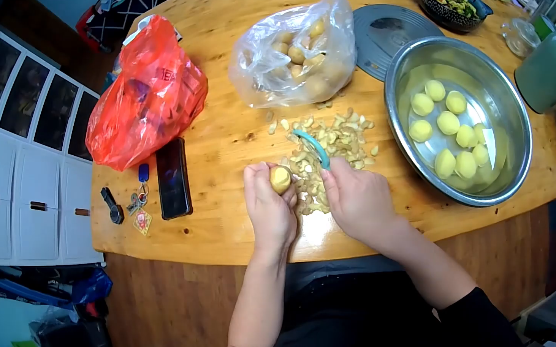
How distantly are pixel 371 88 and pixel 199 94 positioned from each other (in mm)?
365

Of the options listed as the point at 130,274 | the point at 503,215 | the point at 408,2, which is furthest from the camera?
the point at 130,274

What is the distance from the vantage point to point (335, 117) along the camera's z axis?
0.418 meters

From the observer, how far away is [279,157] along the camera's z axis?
0.433 meters

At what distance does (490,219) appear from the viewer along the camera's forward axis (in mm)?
310

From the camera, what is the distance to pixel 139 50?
34.2 cm

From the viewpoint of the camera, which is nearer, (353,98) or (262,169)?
(262,169)

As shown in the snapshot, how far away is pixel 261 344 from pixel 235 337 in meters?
0.047

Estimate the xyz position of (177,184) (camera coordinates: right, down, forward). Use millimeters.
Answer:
(-212, 22, 460)

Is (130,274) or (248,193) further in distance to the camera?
(130,274)

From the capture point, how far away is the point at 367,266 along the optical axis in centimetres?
46.2

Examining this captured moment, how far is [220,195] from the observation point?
44.3 centimetres

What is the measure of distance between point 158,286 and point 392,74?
1602 millimetres

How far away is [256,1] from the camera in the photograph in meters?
0.540

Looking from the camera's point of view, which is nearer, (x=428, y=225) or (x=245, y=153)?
(x=428, y=225)

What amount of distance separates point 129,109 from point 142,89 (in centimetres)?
5.3

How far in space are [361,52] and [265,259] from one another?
0.441 meters

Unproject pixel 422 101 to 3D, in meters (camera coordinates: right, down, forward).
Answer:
(0.253, -0.131, 0.342)

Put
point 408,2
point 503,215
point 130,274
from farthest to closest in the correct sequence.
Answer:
1. point 130,274
2. point 408,2
3. point 503,215

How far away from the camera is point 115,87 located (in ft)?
1.265

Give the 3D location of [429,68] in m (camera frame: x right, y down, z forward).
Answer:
(0.307, -0.219, 0.371)

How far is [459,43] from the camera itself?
27.6cm

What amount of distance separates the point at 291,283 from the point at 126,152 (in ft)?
1.560
